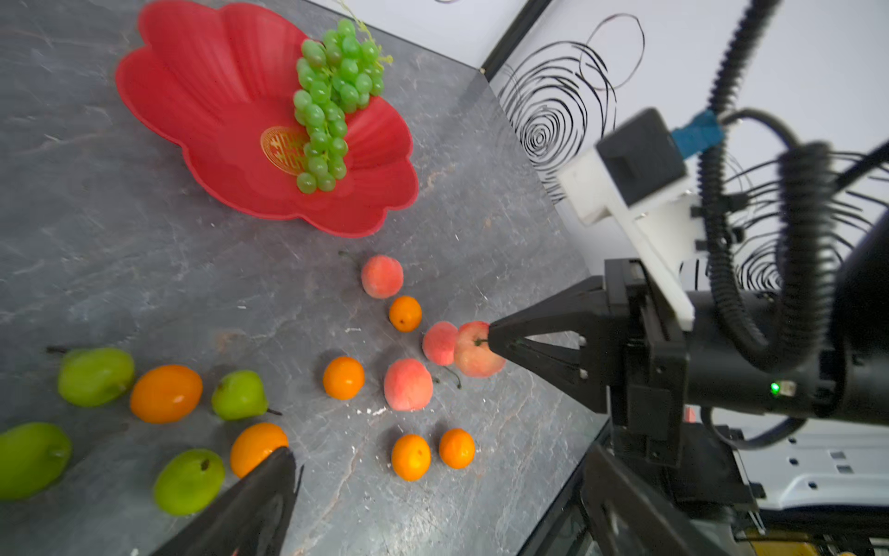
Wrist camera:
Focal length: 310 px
- When handing tools across in bottom-to-top image order, which of the gold emblem or the peach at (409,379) passes over last?
A) the gold emblem B) the peach
- A)
- Is it accurate to tell a viewer of this photo that the green apple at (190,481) sits on the left side of the peach?
A) no B) yes
- B)
- To move the green apple onto the spot of the peach by the shortest path, which way does it go in the image, left or right?
A) right B) left
- A)
- If a crop mistakenly cut the gold emblem out of the photo, which half was kept, left or right?
A) right B) left
- A)
- Suppose a person claims the peach is farther from the lens than the green apple. Is that person right or wrong?
A) right B) wrong
- A)
